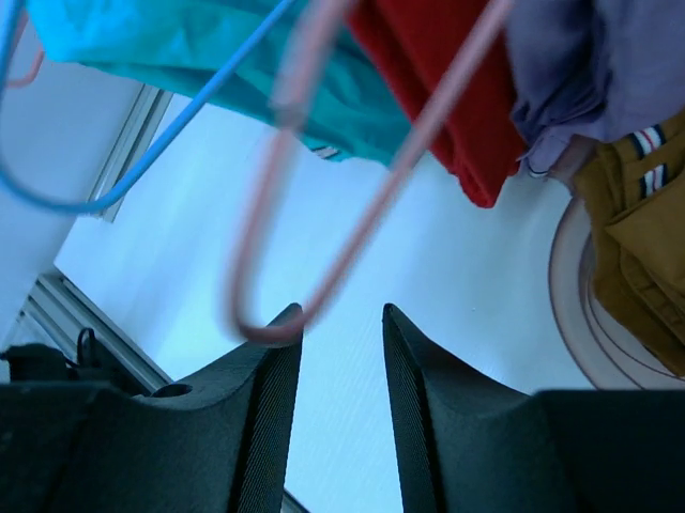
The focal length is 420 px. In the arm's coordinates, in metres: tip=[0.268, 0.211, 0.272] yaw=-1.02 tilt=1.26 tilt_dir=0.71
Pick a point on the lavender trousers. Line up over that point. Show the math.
Lavender trousers: pixel (599, 64)
Spot straight below the gripper: (479, 362)
Gap right in the picture ≈ 0.107 m
Gap up in the picture ≈ 0.132 m
Picture right, in the arm's axes = (cos(yaw), sin(yaw)) = (cos(-1.02), sin(-1.02)) = (0.523, -0.852)
Picture up, in the arm's axes = (-sin(yaw), cos(yaw)) = (0.852, 0.523)
Move = gap right · picture right + gap up · picture up = 0.107 · (0.523, -0.852) + 0.132 · (0.852, 0.523) = (0.168, -0.022) m
Target = tip + move = (0.268, 0.211) + (0.168, -0.022) = (0.436, 0.189) m
Length of the move = √(0.168² + (-0.022)²) = 0.169 m
Lined up before the move (within 0.02 m)? 0.169 ≥ 0.02, so no
